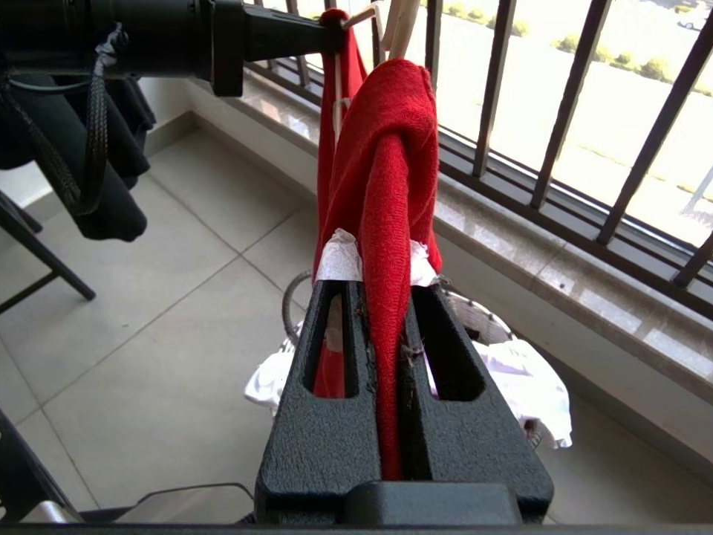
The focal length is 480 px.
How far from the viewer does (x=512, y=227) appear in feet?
3.028

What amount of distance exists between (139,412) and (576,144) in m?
1.045

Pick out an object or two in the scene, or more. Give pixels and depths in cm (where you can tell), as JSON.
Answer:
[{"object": "folding chair", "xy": [3, 209], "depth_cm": 100.9}, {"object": "garment", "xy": [385, 224]}]

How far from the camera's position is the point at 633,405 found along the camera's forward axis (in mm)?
888

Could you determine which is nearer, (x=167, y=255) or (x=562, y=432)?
(x=562, y=432)

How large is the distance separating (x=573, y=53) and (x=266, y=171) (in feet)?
3.263

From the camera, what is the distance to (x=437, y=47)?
2.753ft

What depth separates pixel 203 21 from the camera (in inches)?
10.37

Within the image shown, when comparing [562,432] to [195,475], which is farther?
[195,475]

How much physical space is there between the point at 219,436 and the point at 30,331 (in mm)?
634

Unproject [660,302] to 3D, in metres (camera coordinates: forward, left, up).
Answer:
(0.803, -0.496, -0.058)

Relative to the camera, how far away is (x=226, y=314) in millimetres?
1210

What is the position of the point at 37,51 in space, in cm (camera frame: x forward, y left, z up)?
(25.4, 17.6, 11.9)

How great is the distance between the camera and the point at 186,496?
0.716 m

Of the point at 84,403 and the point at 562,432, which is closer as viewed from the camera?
the point at 562,432

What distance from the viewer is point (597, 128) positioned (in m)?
0.767

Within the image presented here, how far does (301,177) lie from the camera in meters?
1.359

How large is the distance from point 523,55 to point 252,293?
0.820 meters
